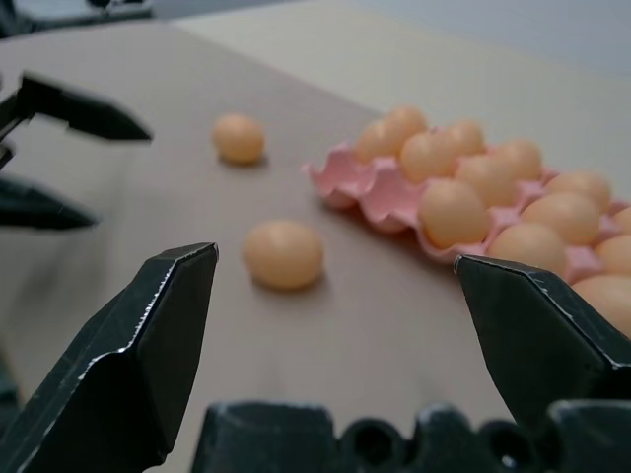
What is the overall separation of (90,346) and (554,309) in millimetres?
76

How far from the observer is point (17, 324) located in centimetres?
21.7

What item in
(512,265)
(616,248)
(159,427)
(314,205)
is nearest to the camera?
(159,427)

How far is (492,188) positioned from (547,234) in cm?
5.6

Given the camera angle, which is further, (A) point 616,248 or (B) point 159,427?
(A) point 616,248

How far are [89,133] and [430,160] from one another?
0.237 m

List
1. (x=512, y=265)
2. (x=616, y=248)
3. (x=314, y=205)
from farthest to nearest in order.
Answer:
(x=314, y=205) → (x=616, y=248) → (x=512, y=265)

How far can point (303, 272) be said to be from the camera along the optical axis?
22.7 cm

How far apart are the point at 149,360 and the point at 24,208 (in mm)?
195

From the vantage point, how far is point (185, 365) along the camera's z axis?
7.5 centimetres

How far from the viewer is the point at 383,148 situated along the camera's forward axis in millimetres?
309

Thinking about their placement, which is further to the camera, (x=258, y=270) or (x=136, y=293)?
(x=258, y=270)

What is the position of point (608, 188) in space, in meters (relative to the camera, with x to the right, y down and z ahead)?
(0.206, -0.033, 0.265)

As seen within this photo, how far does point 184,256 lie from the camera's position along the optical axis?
80 mm

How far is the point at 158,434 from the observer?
2.49 inches

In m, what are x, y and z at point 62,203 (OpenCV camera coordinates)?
(-0.139, -0.018, 0.216)

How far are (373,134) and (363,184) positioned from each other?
0.046m

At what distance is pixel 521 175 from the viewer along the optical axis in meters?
0.289

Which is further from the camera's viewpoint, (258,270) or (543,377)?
(258,270)

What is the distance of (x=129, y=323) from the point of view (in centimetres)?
6.1

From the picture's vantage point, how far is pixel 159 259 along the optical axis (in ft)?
0.249

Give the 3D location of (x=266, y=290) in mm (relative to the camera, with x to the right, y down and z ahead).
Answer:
(-27, 34, 245)

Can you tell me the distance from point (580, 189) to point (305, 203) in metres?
0.196
